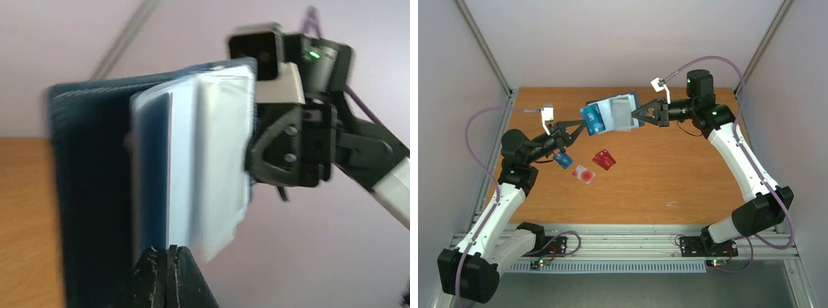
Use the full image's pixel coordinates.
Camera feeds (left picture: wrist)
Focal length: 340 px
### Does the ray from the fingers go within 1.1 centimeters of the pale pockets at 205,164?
no

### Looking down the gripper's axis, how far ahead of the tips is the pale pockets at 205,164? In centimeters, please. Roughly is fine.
8

